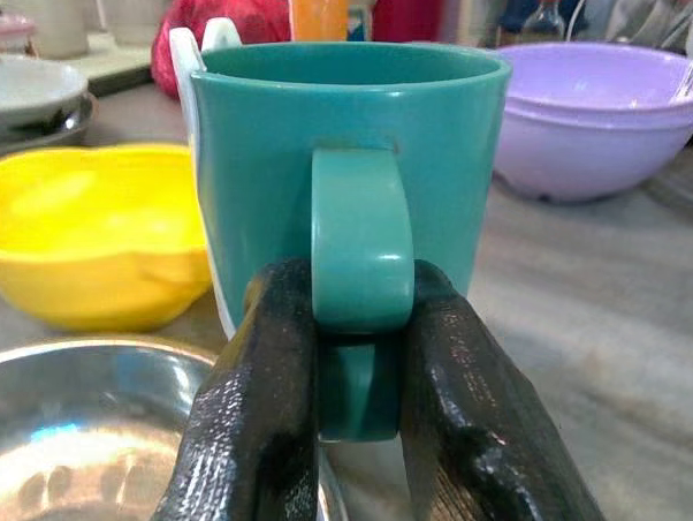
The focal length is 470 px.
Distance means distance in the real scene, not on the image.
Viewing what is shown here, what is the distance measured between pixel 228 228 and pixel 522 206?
0.773 ft

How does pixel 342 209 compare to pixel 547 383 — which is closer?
pixel 342 209

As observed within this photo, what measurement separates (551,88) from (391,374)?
31.9 cm

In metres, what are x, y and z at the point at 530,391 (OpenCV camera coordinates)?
(0.024, 0.017, 0.062)

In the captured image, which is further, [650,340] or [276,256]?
[650,340]

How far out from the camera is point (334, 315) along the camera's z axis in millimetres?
70

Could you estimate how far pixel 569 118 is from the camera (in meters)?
0.24

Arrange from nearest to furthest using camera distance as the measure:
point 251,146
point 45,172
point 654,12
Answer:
point 251,146 → point 45,172 → point 654,12

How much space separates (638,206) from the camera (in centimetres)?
29.7

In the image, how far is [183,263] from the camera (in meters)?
0.17

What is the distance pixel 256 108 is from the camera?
0.09m

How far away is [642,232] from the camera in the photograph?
27.3cm

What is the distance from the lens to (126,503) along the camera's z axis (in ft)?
0.45

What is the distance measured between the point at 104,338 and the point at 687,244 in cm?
29.3

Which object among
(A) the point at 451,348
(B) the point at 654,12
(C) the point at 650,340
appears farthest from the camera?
(B) the point at 654,12

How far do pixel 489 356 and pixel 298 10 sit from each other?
394 mm

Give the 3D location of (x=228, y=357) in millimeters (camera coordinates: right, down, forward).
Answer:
(-16, 13, 65)

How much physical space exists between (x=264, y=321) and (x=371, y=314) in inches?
0.62

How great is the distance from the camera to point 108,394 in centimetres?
15.4

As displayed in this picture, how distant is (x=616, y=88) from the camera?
1.015 feet

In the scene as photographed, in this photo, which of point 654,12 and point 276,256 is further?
point 654,12

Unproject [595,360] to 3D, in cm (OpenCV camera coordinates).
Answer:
(10.1, 4.1, 19.2)

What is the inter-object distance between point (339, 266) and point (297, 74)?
120mm
